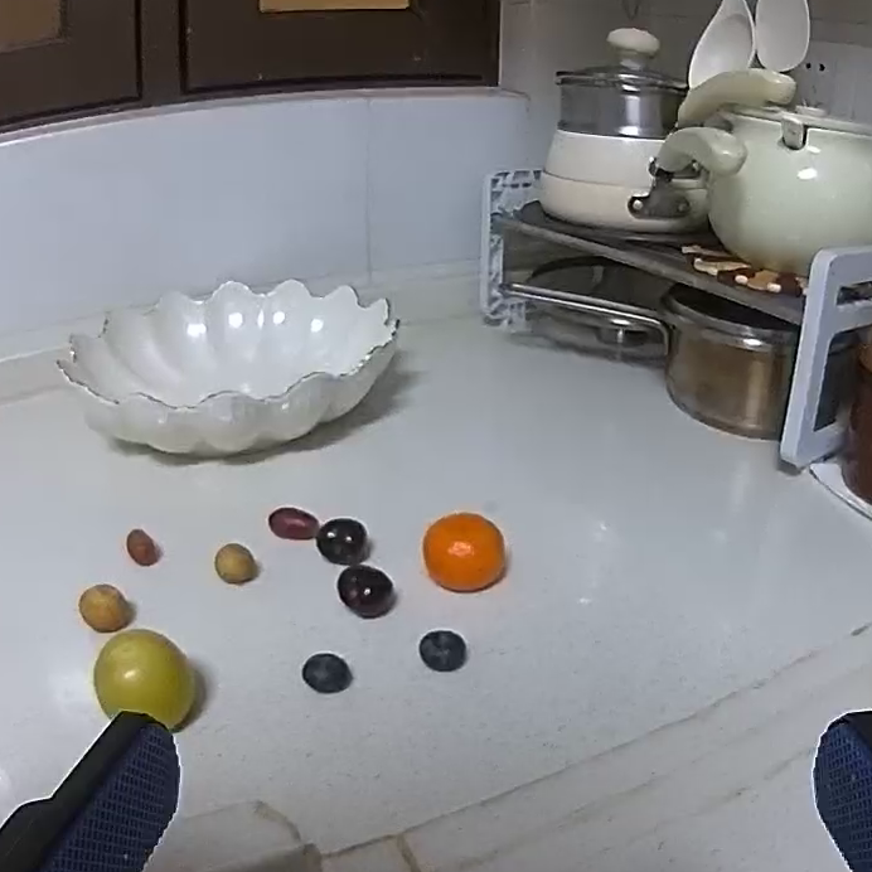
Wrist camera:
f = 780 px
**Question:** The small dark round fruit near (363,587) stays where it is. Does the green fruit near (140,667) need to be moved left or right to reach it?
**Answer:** Right.

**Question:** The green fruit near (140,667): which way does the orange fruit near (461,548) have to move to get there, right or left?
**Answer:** Left.

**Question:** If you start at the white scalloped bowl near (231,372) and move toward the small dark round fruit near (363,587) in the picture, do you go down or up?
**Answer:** Down.

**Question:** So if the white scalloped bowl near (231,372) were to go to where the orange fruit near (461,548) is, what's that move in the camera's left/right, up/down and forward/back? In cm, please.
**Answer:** Right 22.3 cm, down 13.5 cm, back 26.2 cm.

